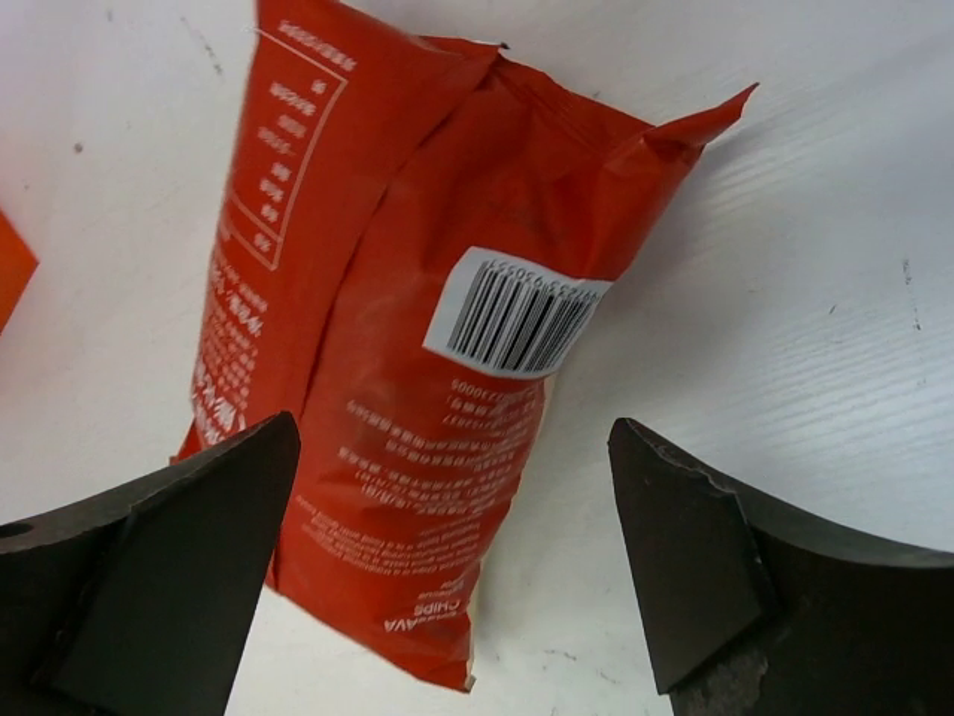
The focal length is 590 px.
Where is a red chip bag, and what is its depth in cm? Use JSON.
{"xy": [436, 209], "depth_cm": 14.5}
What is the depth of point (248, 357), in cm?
18.7
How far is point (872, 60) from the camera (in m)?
0.178
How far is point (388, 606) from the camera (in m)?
0.212
